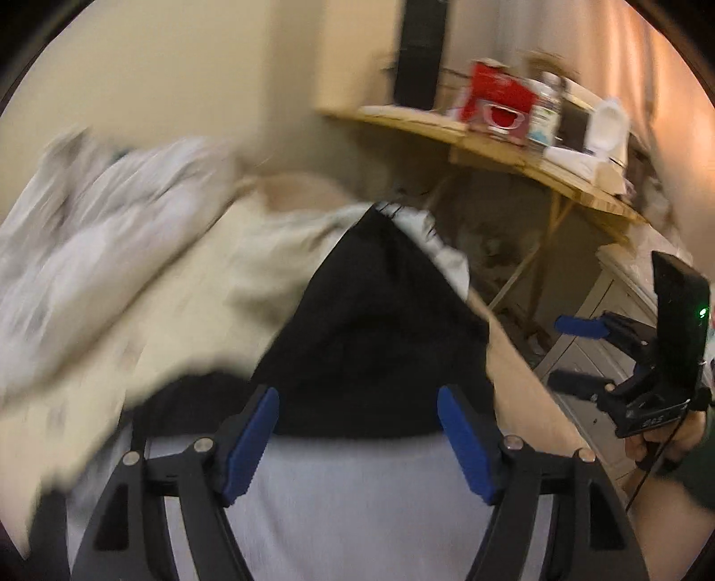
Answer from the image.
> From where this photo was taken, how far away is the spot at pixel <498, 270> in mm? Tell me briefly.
About 1075mm.
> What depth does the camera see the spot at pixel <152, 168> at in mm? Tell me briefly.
It's 391mm away.
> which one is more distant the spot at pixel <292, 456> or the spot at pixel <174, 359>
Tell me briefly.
The spot at pixel <174, 359> is the farther one.
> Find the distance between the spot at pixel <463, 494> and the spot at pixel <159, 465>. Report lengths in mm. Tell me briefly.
approx 200mm
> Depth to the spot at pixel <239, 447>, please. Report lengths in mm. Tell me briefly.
I'd say 69mm.
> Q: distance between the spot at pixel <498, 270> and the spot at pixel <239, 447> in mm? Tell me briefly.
Close to 1210mm.
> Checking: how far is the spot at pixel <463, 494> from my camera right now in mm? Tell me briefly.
Looks like 165mm.
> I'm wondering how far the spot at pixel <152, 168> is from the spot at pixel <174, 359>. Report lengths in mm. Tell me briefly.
roughly 445mm
